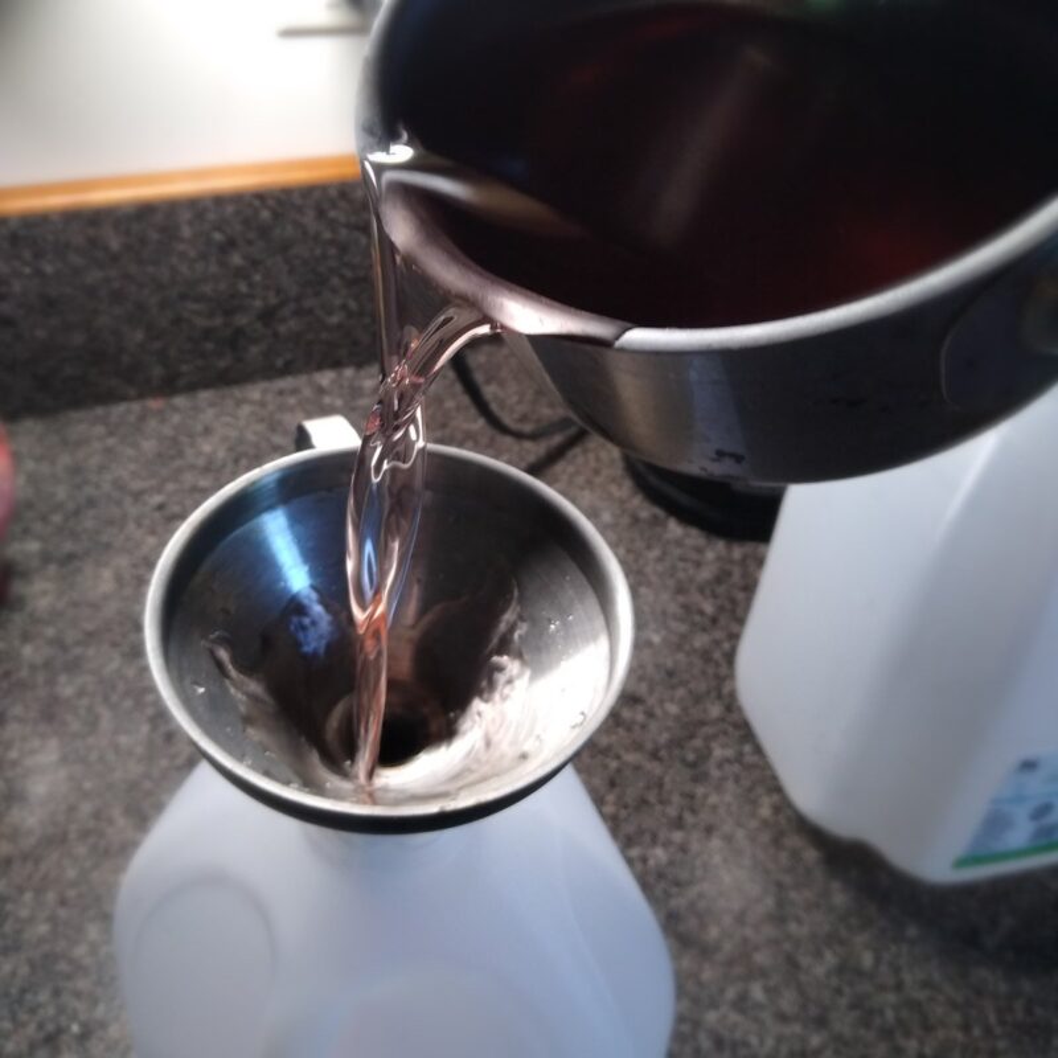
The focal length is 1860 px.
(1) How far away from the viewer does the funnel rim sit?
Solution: 45.7 centimeters.
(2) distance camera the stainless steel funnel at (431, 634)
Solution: 56.6 centimeters.
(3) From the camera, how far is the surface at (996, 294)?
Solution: 40.5 centimeters.
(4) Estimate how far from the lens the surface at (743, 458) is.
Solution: 44.3 centimeters.
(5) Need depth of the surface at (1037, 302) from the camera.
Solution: 41.0 centimeters.
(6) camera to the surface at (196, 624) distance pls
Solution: 51.1 centimeters.
